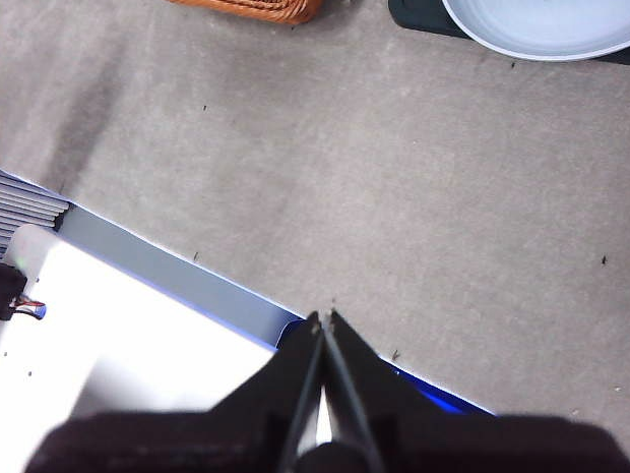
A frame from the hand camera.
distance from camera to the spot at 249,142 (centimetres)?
Judging by eye, the spot at 249,142 is 45.6 cm from the camera.
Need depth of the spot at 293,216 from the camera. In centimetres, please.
Relative to the camera, the spot at 293,216 sits at a depth of 42.1 cm.
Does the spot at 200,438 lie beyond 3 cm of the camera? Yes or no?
yes
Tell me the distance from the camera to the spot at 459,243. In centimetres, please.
The spot at 459,243 sits 35.6 cm from the camera.
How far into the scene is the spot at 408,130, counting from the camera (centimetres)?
From the lens, the spot at 408,130 is about 39.0 cm away.
